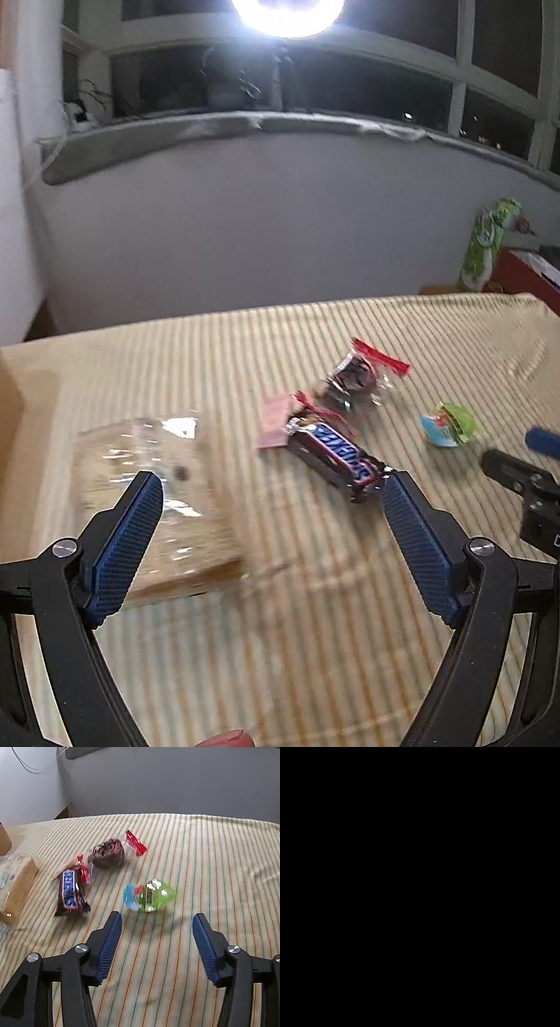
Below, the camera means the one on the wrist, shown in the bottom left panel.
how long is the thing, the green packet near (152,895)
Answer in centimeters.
5.5 cm
